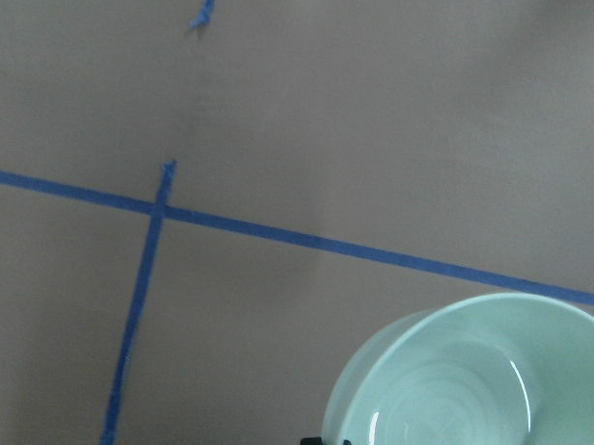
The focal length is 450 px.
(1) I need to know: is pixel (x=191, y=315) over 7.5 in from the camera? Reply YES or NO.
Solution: YES
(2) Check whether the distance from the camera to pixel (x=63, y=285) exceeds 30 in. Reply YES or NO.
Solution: NO
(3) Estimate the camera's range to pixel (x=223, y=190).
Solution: It's 14.9 in away.
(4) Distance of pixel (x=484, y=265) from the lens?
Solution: Around 14.8 in.
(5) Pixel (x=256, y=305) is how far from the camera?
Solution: The camera is 14.3 in from pixel (x=256, y=305).
